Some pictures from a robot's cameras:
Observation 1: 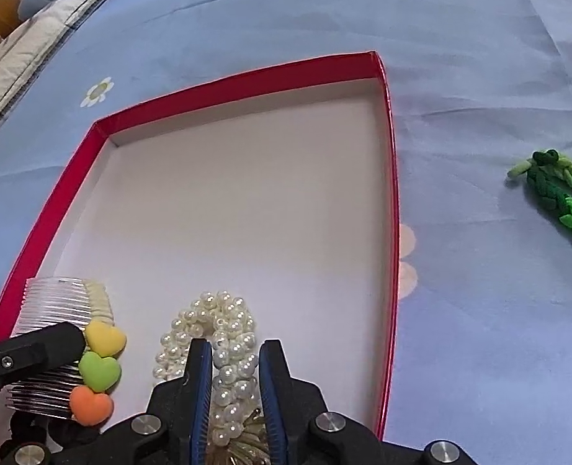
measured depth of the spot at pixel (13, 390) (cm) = 13.7
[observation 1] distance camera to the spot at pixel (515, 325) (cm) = 12.1
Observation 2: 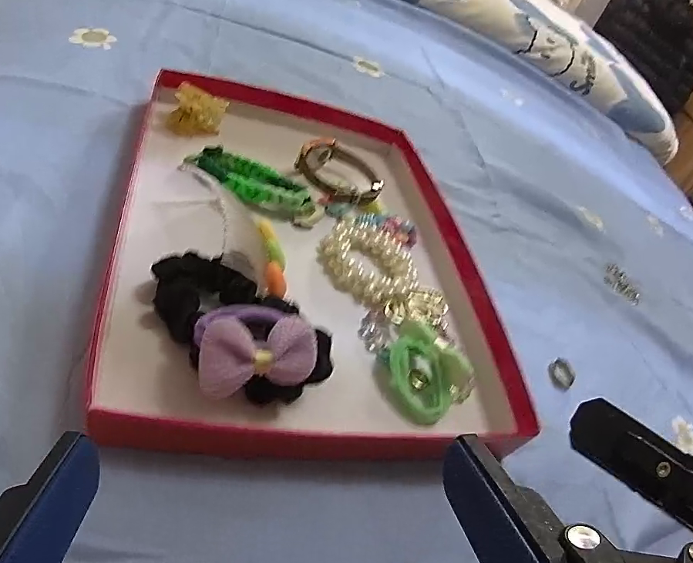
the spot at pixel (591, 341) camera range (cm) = 37.3
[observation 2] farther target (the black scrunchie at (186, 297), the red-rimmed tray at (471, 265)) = red-rimmed tray
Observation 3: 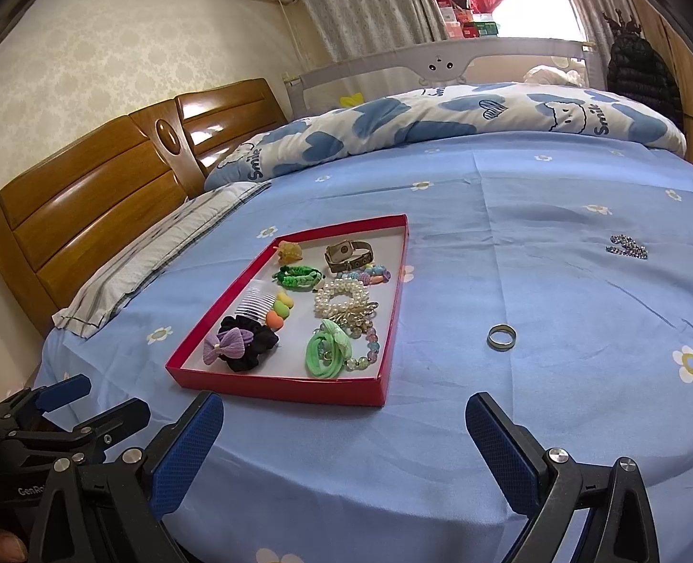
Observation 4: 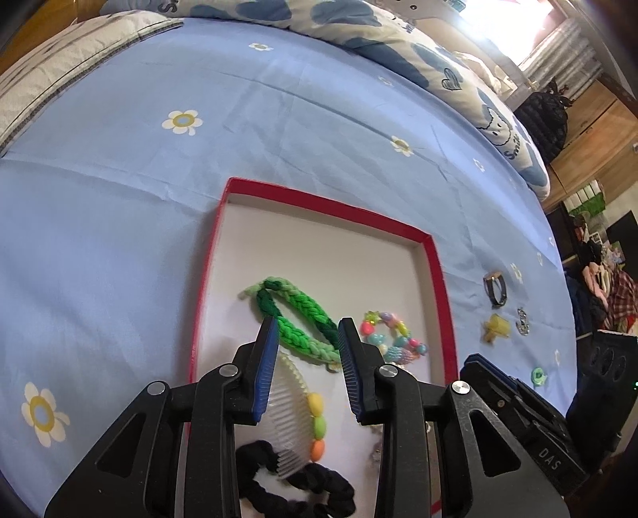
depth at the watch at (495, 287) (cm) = 31.1
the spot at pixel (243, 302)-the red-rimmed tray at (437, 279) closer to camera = spot at pixel (243, 302)
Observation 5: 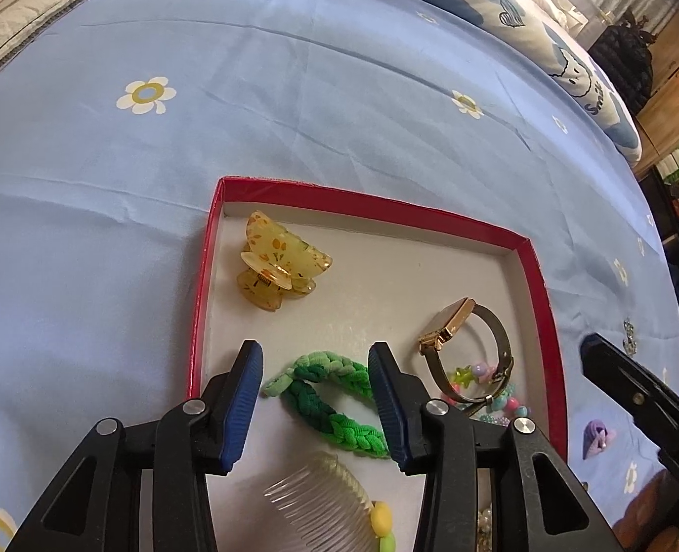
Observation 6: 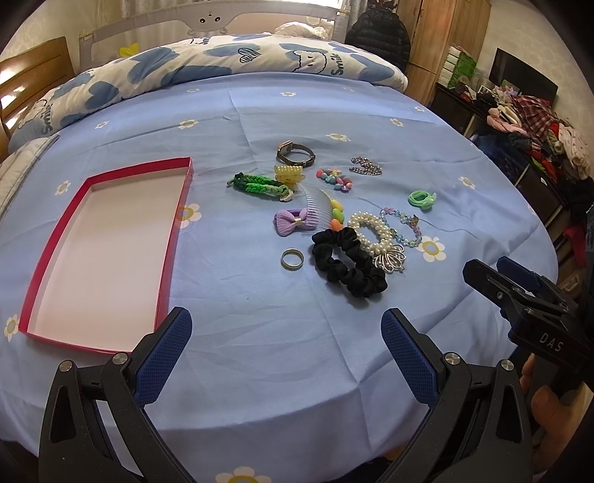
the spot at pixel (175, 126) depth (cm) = 43.2
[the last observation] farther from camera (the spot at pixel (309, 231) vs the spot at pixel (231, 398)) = spot at pixel (309, 231)
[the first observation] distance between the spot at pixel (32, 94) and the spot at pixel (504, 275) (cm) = 62.3
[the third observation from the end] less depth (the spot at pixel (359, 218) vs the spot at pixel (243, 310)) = spot at pixel (243, 310)
